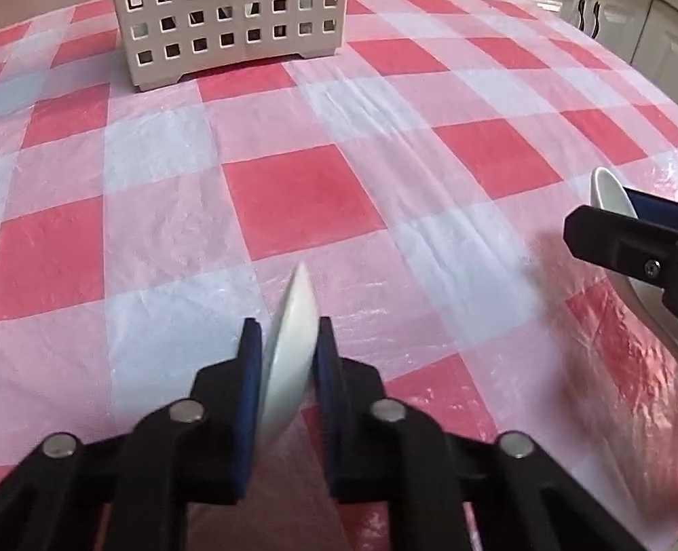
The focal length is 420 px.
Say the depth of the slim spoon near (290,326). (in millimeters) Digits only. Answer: 112
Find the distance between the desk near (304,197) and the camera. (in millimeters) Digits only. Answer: 173
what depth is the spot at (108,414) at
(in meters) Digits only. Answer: 0.113
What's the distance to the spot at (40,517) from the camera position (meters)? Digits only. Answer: 0.047
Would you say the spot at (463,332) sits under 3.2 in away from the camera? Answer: No.
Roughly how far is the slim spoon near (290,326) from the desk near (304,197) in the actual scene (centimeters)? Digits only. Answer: 7.7
